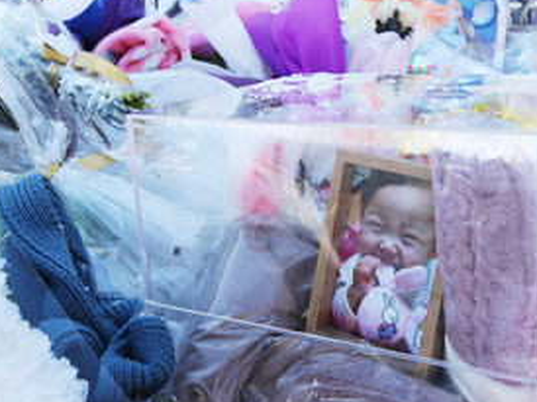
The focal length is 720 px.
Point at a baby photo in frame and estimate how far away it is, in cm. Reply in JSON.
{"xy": [379, 257], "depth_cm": 66.2}
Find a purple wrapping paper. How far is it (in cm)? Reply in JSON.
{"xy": [302, 30], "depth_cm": 122.5}
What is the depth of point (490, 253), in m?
0.594
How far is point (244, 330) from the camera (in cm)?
70.9
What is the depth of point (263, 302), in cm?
71.7
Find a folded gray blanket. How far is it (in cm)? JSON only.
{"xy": [494, 263], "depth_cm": 59.5}
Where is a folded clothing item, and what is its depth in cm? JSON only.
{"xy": [308, 387], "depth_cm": 65.6}
